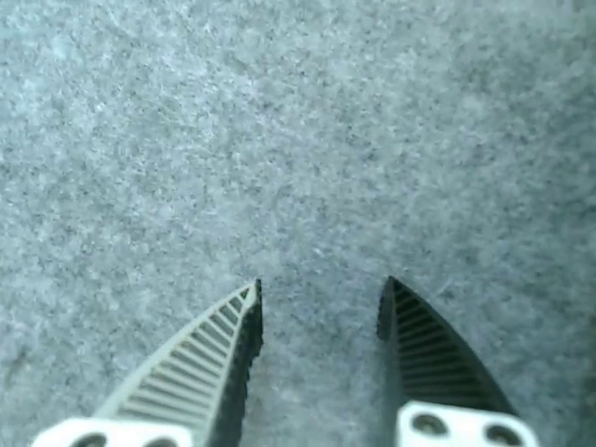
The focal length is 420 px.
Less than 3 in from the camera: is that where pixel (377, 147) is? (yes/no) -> no
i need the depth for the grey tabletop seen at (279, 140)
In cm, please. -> ~12 cm
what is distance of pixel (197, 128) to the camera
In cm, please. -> ~13 cm
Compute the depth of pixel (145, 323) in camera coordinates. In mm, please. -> ~137 mm
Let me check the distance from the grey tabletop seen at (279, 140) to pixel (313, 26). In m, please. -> ~0.03 m
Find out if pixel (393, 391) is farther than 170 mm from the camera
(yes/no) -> no
